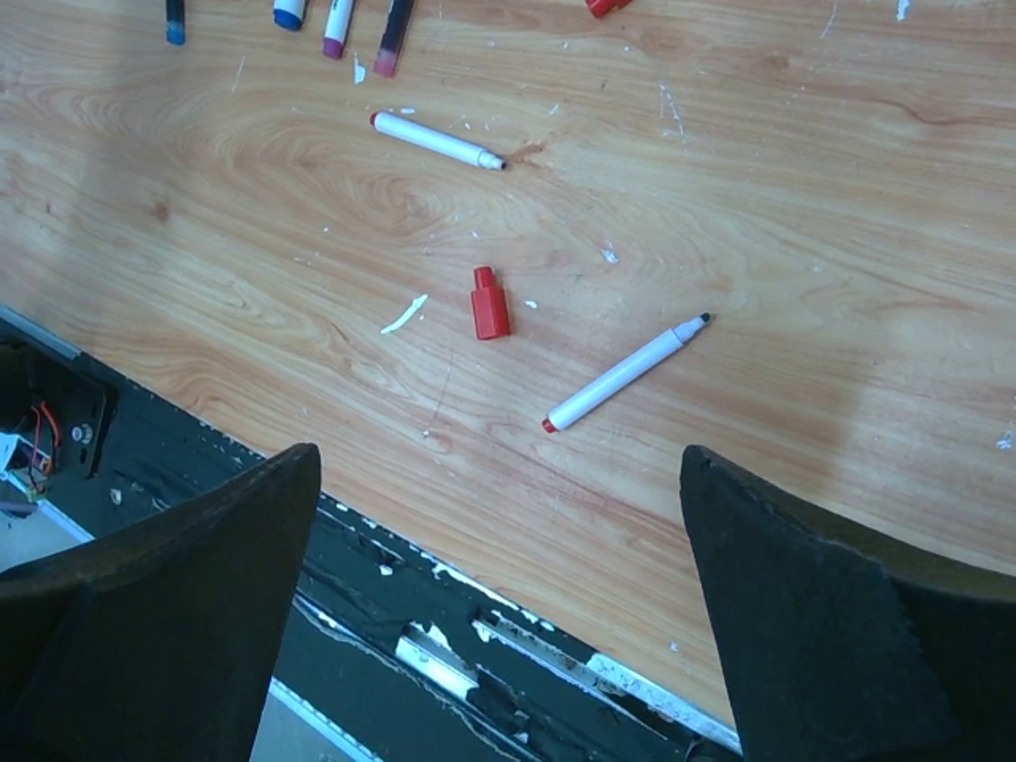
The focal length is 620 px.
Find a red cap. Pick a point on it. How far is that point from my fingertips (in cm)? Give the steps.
Where the fingertips would meet: at (476, 458), depth ≈ 14.9 cm
Red cap: at (488, 297), depth ≈ 28.9 cm
Ahead = object depth − fingertip depth = 28.9 − 14.9 = 14.0 cm
Right of the fingertips ≈ -0.1 cm
Down from the fingertips ≈ -5.6 cm
Distance = √(ahead² + right² + down²) = √(14.0² + (-0.1)² + (-5.6)²) = 15.1 cm
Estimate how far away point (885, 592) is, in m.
0.07
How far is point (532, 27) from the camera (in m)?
0.29
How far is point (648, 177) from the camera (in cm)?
26.7
